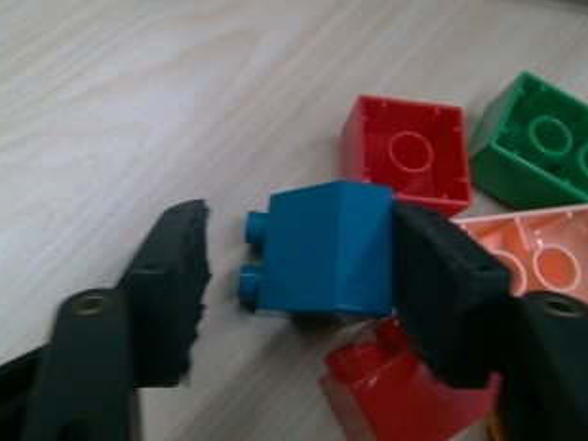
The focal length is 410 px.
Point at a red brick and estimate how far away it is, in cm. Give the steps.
Pixel: (411, 151)
Edge pixels: (342, 147), (466, 163)
Apparent span = sqrt((466 - 342)^2 + (163 - 147)^2) = 125 px
Actual span ≈ 3.7 cm
Distance from the camera = focal length * actual span / apparent span = 410 * 3.7 / 125 = 12.1 cm
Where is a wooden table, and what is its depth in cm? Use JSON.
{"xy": [50, 99], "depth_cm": 13.7}
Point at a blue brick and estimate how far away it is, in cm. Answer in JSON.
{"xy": [326, 249], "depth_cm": 8.7}
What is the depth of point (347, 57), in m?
0.153
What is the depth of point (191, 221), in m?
0.092
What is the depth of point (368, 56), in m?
0.155
